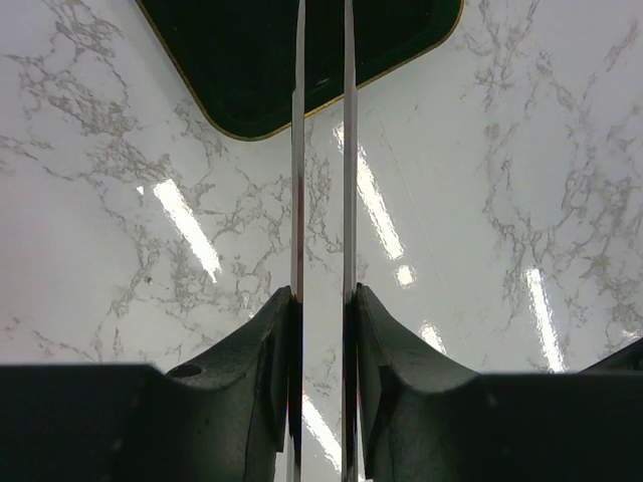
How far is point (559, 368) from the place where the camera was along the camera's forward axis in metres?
0.40

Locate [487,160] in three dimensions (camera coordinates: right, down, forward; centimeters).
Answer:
(12.7, -6.5, 31.1)

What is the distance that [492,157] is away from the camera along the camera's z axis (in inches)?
12.26

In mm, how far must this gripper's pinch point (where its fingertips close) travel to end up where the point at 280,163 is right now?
151

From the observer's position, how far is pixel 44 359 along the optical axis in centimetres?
28.4

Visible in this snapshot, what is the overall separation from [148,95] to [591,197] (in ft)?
1.19

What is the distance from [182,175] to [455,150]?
202mm

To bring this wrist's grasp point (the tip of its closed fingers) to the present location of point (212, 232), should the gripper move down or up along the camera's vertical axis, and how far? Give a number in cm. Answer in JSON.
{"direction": "up", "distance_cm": 2.6}

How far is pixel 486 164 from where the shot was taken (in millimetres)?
312

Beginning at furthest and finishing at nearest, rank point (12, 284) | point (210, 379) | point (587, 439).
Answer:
point (12, 284), point (210, 379), point (587, 439)

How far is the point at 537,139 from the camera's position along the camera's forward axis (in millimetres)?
315

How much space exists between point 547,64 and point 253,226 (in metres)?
0.25

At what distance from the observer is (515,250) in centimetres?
34.4

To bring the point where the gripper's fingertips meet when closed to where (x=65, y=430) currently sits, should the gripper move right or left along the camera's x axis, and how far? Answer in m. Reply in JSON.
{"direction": "left", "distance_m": 0.019}

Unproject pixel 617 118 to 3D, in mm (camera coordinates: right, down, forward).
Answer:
(242, -103, 326)

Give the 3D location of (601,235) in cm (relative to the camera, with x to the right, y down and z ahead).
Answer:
(25.3, -0.6, 36.0)

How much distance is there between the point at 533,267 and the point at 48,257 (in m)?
0.39

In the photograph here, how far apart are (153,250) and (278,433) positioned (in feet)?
0.70

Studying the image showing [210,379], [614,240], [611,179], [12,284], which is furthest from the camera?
[614,240]

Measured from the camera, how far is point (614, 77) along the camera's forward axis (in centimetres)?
31.3

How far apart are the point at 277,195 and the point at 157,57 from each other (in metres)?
0.12

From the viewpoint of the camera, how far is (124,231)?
0.27m

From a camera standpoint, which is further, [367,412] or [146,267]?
[146,267]

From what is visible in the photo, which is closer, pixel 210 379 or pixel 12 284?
pixel 210 379

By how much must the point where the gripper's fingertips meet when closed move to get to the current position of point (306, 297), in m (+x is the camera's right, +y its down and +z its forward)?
(-0.015, 0.025, 0.165)

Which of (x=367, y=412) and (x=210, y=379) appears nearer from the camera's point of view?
(x=210, y=379)

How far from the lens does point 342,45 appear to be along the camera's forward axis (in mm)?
259
